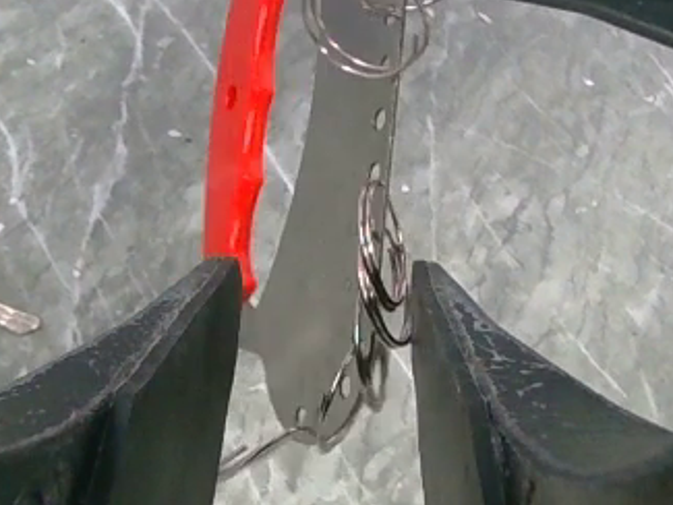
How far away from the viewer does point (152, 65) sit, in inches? The depth is 15.0 in.
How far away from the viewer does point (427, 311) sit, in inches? The depth is 4.6 in.
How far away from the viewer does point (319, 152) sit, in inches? The depth is 6.2 in.
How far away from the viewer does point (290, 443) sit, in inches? The depth is 12.3 in.
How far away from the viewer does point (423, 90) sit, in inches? The depth is 16.0 in.
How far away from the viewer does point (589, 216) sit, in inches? The depth is 15.3 in.
